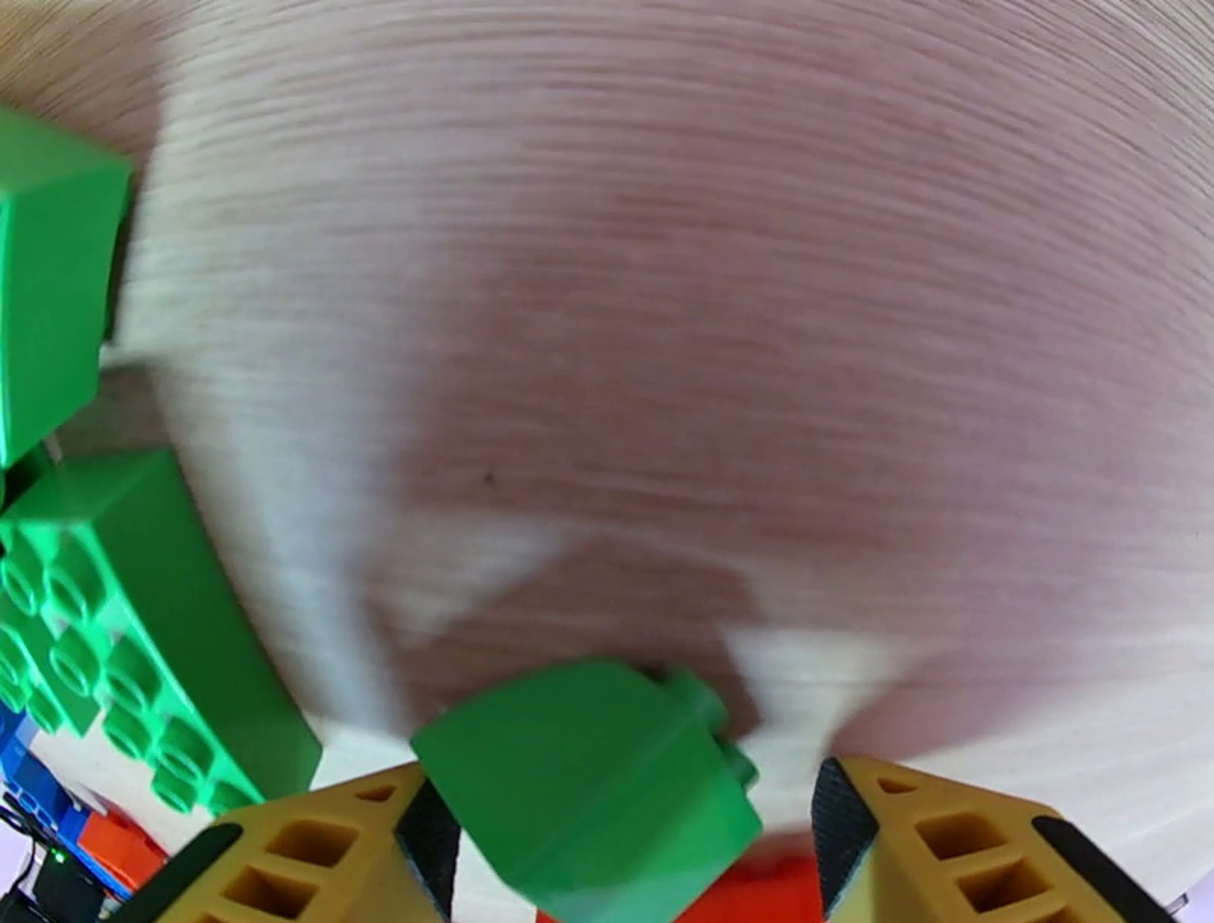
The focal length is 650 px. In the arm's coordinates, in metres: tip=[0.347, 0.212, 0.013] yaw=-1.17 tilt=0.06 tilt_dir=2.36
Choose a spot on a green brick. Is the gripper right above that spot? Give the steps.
Green brick: at (123, 620)
Going straight down, the gripper lands at: (643, 774)
Offset right in the image ~ -0.065 m
Offset up in the image ~ 0.043 m
Image right, in the arm's axes = (cos(yaw), sin(yaw)) = (cos(-1.17), sin(-1.17)) = (0.390, -0.921)
Image up, in the arm's axes = (-sin(yaw), cos(yaw)) = (0.921, 0.390)
Move = offset right * image right + offset up * image up = -0.065 * (0.390, -0.921) + 0.043 * (0.921, 0.390) = (0.014, 0.077) m
Goal = tip + move = (0.347, 0.212) + (0.014, 0.077) = (0.361, 0.289) m
Distance to move = sqrt(0.014**2 + 0.077**2) = 0.078 m
Lined up (within 0.02 m)? 0.078 >= 0.02, so no
